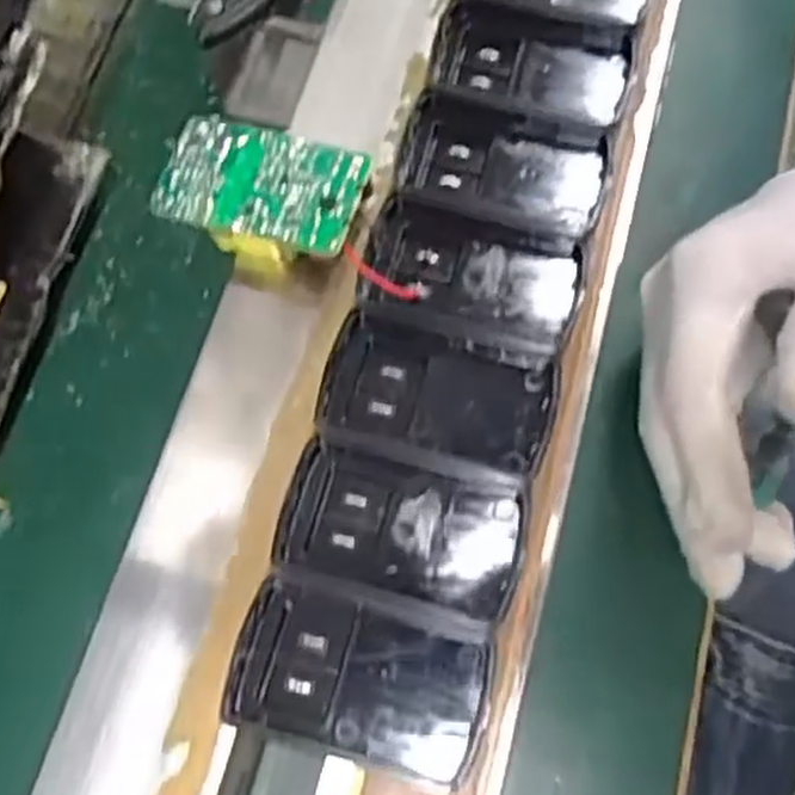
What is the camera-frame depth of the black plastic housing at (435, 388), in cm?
27.2
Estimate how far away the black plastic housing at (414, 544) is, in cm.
25.9
